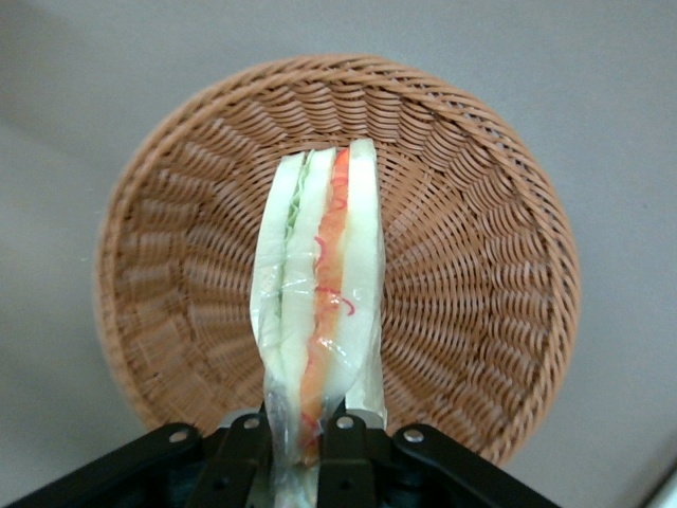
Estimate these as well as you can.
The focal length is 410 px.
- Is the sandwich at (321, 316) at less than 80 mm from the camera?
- nope
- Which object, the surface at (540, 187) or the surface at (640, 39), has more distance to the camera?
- the surface at (640, 39)
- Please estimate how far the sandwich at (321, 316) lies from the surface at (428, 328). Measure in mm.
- 157 mm
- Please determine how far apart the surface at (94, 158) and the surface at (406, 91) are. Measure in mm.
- 227 mm
